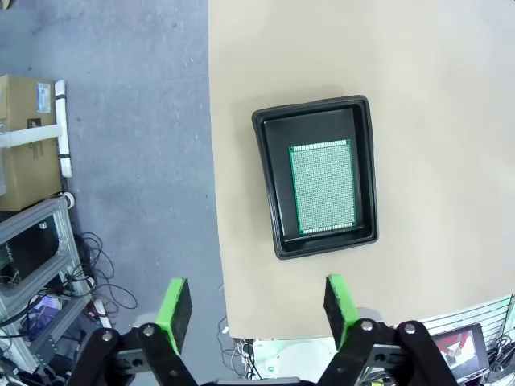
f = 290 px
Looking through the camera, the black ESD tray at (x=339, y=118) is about 34.3 cm away.
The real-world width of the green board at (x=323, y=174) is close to 8.0 cm.
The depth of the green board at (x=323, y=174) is 36.7 cm.
